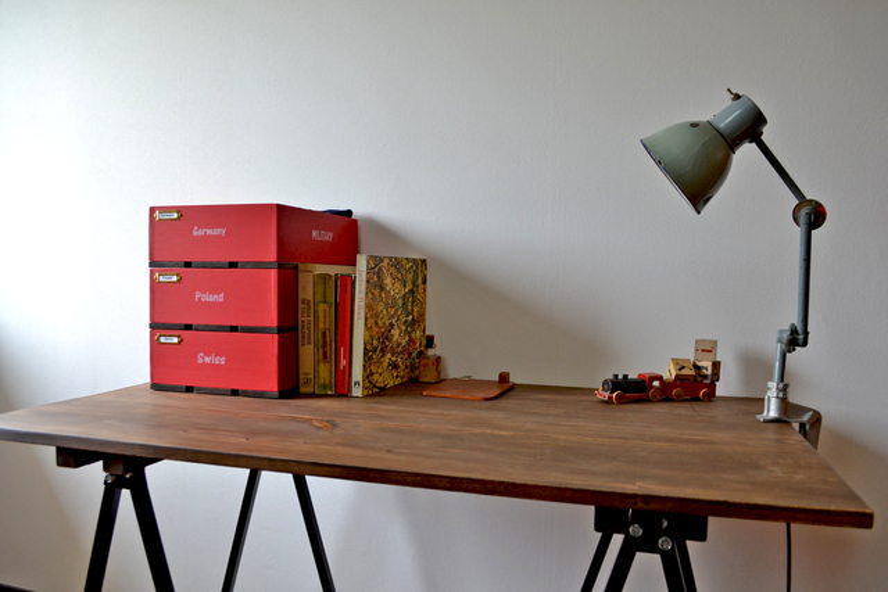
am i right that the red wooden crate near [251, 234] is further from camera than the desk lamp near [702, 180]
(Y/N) Y
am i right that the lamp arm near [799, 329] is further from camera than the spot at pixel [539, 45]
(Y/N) N
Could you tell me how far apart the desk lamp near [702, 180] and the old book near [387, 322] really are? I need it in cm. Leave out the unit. 58.2
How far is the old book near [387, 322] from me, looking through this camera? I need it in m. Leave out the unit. 1.405
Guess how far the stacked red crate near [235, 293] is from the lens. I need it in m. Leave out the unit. 1.383
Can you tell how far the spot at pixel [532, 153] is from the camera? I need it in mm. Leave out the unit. 1478
